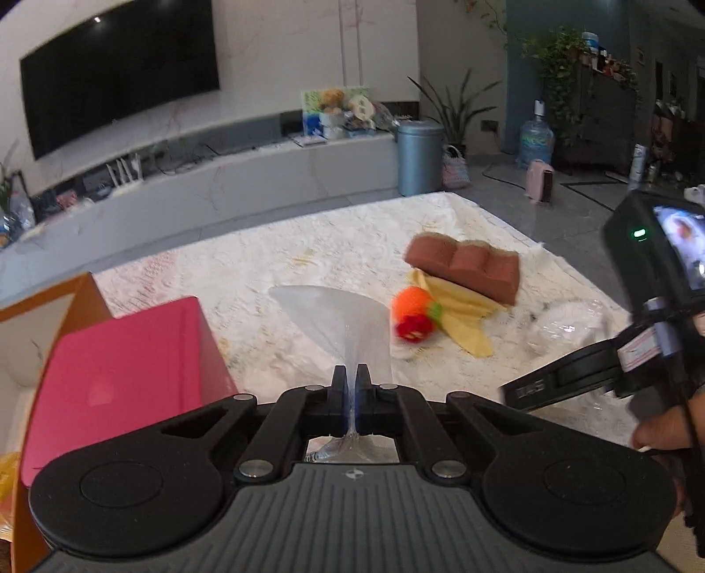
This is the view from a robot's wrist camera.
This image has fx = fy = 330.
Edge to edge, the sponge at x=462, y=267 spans 0.04 meters.
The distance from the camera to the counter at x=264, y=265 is 0.41 meters.
